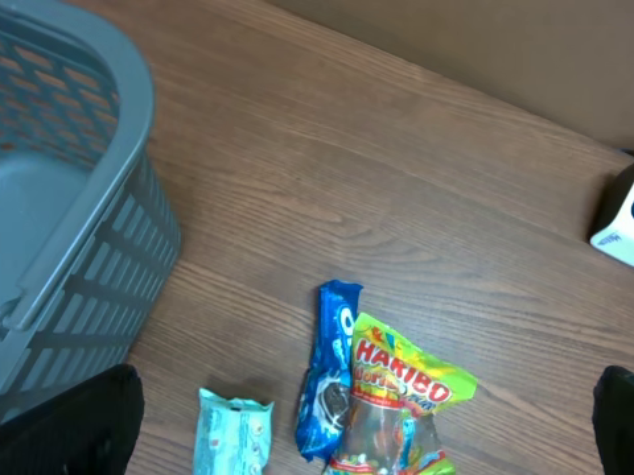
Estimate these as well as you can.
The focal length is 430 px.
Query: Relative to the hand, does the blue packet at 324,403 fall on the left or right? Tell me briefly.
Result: Going by the photo, left.
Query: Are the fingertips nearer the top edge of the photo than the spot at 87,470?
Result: Yes.
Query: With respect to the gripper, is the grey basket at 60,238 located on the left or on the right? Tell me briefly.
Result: left
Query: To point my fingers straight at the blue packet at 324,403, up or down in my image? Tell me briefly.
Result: Down in the wrist-cam view.
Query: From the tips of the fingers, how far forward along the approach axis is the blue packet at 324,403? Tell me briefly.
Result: Approx. 0.251 m.
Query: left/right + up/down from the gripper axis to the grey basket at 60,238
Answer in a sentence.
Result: It's 0.156 m left and 0.024 m down.
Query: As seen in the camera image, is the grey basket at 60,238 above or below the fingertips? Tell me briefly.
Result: In the camera image, the grey basket at 60,238 is above the fingertips.
